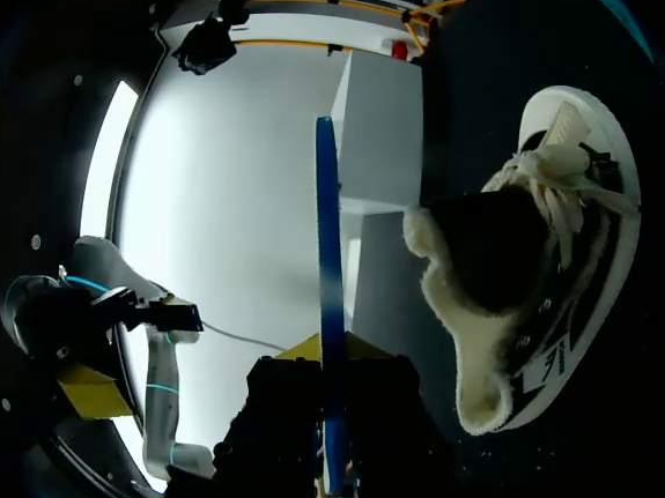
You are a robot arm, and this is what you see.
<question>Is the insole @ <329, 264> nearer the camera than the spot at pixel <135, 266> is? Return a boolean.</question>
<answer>True</answer>
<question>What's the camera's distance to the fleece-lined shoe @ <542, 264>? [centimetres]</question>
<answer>7.2 cm.</answer>
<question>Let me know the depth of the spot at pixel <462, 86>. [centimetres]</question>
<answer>24.4 cm.</answer>
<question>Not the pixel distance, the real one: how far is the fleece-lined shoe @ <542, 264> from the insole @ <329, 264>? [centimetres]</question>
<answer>8.8 cm.</answer>
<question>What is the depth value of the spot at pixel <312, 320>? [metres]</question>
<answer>1.573 m.</answer>
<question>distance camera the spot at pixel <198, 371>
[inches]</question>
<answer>57.8 in.</answer>
